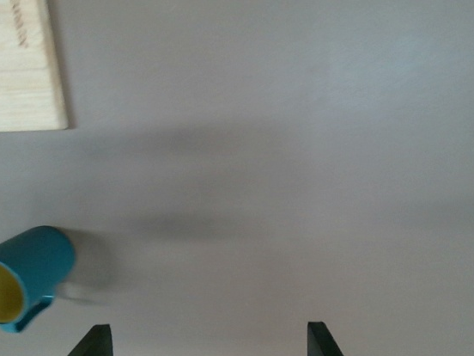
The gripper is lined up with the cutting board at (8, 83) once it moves 9.1 inches left and 6.7 inches up.
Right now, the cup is 13.4 inches from the gripper tips.
